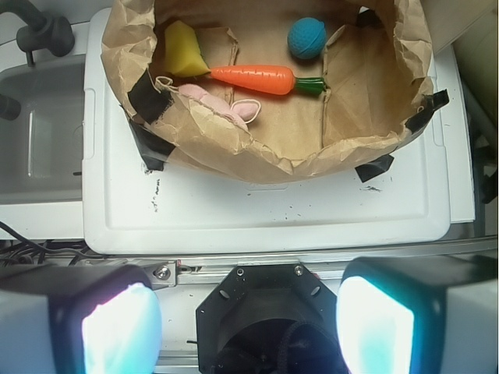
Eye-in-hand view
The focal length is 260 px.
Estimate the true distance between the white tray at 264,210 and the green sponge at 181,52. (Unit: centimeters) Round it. 18 cm
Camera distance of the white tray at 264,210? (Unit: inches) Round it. 11 in
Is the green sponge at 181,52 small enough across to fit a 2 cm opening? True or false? false
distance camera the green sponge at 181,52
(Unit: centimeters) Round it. 25 cm
